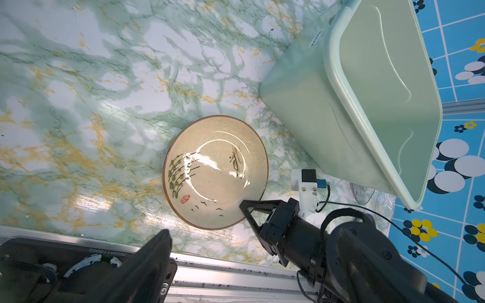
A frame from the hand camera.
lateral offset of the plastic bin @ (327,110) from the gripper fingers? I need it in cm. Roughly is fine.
Right by 11 cm
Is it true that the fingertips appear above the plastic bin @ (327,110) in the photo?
No
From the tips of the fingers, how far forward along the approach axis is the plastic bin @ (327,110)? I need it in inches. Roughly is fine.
Roughly 7 in
